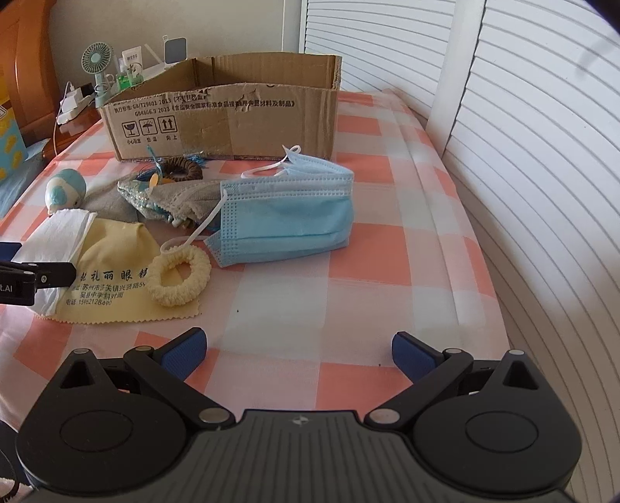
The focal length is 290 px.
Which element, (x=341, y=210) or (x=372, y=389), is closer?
(x=372, y=389)

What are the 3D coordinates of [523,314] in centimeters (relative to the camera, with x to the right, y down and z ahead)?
(27.9, 6.1, 27.9)

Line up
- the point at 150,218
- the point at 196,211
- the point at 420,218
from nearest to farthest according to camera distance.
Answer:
1. the point at 196,211
2. the point at 150,218
3. the point at 420,218

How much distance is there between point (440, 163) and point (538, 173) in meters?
0.121

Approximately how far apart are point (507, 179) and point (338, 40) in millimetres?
609

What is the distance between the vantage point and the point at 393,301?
17.4 centimetres

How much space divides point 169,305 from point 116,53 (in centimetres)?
104.0

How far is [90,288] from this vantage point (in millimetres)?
166

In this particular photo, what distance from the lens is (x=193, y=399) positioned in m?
0.061

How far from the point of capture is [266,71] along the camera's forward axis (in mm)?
399

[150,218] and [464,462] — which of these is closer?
[464,462]

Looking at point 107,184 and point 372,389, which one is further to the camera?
point 107,184

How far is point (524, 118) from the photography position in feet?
0.701

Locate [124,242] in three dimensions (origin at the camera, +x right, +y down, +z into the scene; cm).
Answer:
(-12.2, -1.7, 17.5)

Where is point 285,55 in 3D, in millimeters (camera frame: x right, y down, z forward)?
(-25, -339, 375)

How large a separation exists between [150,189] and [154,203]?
0.013 meters

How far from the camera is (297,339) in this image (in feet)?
0.520

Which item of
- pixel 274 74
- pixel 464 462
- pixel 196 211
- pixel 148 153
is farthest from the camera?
pixel 274 74

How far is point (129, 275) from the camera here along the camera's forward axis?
0.577 feet

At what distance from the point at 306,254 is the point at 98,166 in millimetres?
296

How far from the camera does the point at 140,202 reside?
0.635ft

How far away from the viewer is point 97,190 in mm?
247

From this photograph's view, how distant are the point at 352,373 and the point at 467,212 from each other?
1.044 feet
